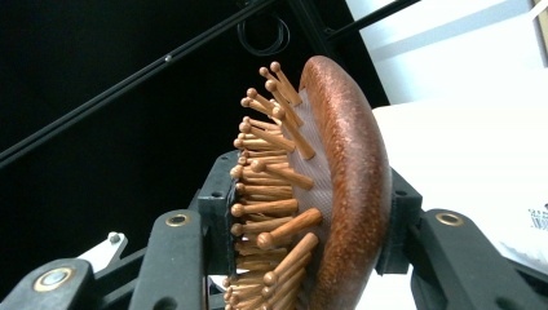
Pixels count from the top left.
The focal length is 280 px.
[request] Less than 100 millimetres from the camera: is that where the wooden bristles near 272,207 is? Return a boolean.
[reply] true
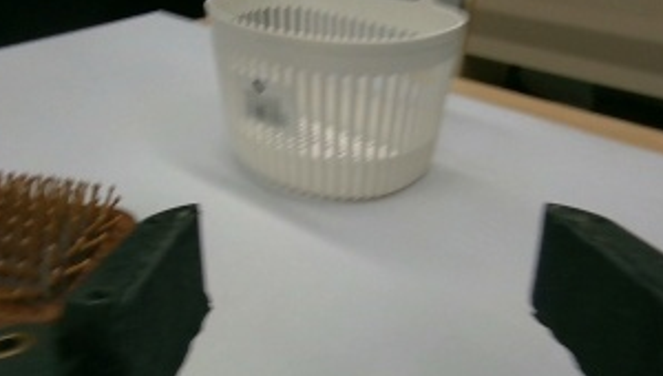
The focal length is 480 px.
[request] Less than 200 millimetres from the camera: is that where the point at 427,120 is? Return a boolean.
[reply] false
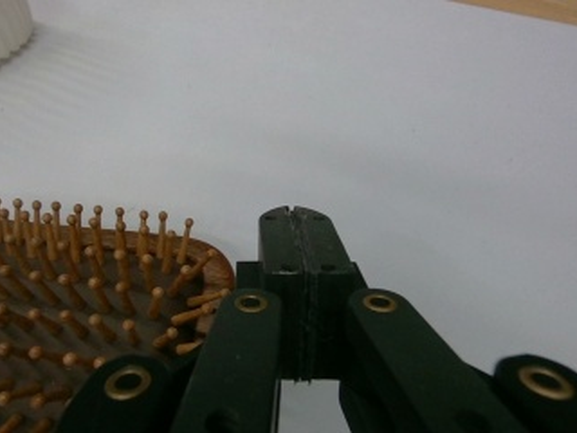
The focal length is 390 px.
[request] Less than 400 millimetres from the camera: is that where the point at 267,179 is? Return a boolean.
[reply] true
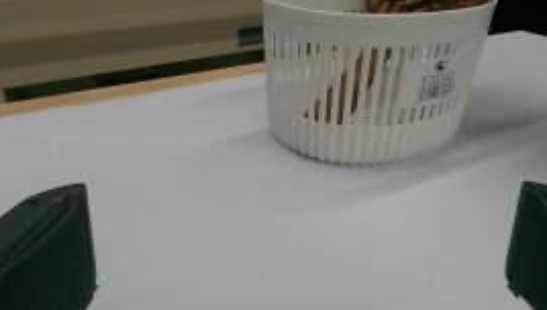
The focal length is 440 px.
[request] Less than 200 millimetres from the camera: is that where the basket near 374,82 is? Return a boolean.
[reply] false
